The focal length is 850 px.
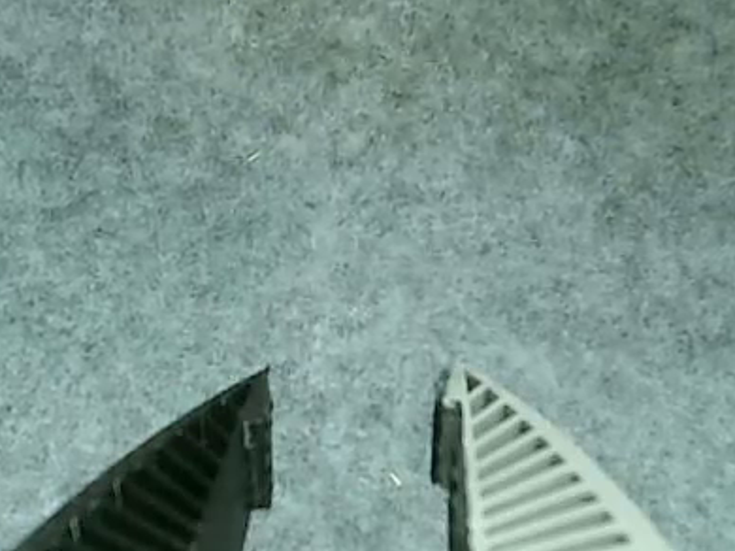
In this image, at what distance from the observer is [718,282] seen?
18.3 cm

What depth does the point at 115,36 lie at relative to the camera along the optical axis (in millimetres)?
178

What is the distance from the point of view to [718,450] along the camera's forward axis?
179 mm

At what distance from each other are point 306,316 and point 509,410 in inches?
2.55

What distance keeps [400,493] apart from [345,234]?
53 mm

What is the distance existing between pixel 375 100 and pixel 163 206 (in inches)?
1.98

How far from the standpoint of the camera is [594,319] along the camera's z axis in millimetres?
179

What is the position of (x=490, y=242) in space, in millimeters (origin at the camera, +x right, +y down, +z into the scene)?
(26, -7, 180)

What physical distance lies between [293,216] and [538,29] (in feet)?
0.221

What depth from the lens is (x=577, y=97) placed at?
0.609 feet

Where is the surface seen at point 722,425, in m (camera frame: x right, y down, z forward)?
(0.072, 0.031, 0.179)

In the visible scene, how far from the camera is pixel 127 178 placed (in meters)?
0.175

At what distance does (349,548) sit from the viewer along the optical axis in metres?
0.169

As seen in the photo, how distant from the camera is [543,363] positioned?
17.7 centimetres

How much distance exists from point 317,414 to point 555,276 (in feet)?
0.187

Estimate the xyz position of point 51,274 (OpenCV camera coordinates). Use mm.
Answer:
(-65, 0, 171)

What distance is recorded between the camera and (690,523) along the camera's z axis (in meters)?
0.176

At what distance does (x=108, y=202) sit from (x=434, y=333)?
7.3 centimetres
